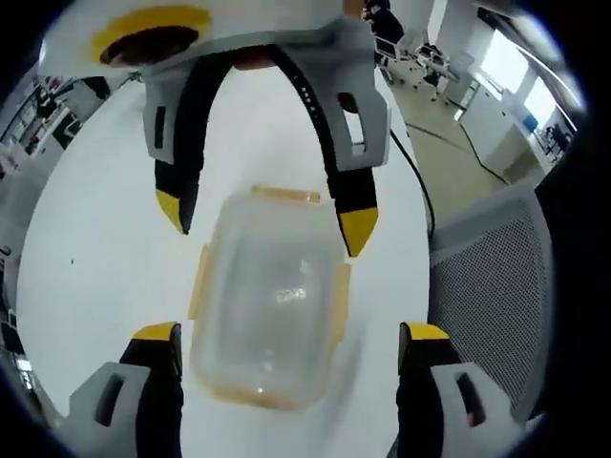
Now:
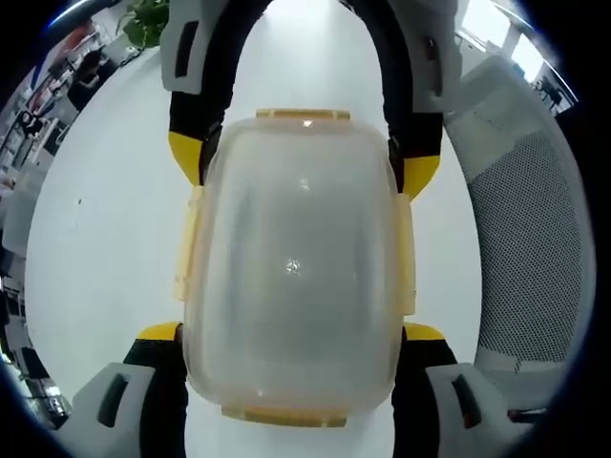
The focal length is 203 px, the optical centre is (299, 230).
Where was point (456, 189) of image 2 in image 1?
hidden
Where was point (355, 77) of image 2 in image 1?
hidden
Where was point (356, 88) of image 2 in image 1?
hidden
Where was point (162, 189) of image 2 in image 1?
[147, 306]
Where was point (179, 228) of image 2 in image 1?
hidden
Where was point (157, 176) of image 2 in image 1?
[141, 288]
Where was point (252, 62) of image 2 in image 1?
[240, 147]
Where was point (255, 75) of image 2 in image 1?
[238, 176]
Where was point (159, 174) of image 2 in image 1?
[143, 287]
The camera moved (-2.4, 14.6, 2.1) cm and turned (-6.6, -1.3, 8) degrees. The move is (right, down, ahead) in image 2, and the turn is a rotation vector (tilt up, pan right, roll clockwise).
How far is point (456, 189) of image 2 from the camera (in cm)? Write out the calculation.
Match in image 1: hidden, so can't triangulate
Depth by eye: about 17.7 cm
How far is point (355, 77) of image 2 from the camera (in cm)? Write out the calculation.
Match in image 1: hidden, so can't triangulate
Depth by eye: about 23.5 cm
